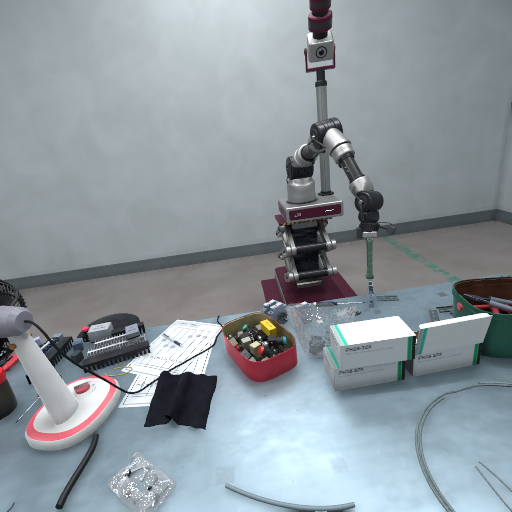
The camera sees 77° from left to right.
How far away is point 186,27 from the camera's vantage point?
2.582 metres

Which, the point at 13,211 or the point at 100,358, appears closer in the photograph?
the point at 100,358

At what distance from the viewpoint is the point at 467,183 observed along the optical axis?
3.211 m

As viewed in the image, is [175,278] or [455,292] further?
[175,278]

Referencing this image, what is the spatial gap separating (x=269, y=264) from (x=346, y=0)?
2262 millimetres

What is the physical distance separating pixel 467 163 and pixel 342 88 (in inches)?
57.30

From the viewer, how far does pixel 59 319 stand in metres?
2.474

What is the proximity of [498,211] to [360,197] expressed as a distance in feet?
10.031

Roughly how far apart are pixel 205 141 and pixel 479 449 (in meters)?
2.795

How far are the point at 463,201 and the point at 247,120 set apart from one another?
2.312m

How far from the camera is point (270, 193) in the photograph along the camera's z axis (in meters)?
3.083

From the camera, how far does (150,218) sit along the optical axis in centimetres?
307.0

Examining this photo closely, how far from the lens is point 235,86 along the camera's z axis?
9.029 ft

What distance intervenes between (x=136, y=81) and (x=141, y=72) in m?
0.082

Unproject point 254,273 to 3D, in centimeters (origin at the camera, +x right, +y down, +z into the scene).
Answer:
(-1.3, 15.4, 283.9)

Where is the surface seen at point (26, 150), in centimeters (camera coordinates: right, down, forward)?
(-198.2, -91.1, 278.5)

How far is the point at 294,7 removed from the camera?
2.596 meters

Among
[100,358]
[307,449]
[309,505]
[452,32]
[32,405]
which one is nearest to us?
[309,505]

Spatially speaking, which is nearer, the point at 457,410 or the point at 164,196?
the point at 457,410

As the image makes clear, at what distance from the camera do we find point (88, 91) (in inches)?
105.32

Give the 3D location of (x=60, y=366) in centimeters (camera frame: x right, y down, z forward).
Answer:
(-63.8, 36.1, 105.2)

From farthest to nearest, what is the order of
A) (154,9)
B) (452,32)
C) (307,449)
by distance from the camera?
(452,32) → (154,9) → (307,449)

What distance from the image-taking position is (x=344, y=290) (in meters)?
1.922
